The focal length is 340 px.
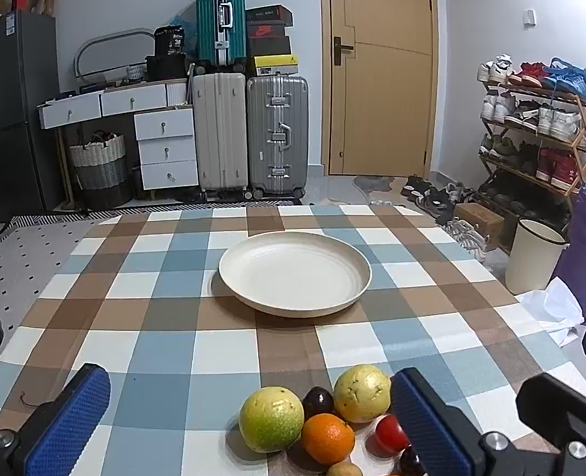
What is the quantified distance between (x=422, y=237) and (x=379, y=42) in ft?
7.827

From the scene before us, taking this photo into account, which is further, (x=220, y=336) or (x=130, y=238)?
(x=130, y=238)

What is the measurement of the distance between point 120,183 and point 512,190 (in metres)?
2.549

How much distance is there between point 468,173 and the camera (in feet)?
8.035

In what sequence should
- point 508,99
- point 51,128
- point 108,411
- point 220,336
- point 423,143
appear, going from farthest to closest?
point 423,143 → point 51,128 → point 508,99 → point 220,336 → point 108,411

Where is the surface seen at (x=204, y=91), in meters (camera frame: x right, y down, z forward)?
(-0.505, -0.900, 1.856)

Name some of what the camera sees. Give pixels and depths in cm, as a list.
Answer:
- green guava [271, 420]: 22.4 cm
- empty cream plate [295, 273]: 49.6 cm
- cream bin [533, 255]: 128.7 cm
- yellow guava [362, 394]: 24.9 cm

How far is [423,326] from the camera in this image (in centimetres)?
40.5

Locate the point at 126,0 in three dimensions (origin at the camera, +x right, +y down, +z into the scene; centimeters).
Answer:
(-112.6, -180.1, 180.0)

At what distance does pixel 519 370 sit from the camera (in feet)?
1.076

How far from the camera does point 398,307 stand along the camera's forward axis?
442 mm

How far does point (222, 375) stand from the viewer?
1.042 feet

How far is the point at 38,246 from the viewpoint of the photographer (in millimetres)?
1582

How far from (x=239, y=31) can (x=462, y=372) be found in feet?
6.911

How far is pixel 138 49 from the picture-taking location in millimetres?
1982

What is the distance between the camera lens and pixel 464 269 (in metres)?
0.545

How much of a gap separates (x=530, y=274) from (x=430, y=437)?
1669mm

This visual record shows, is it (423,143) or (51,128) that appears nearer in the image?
(51,128)
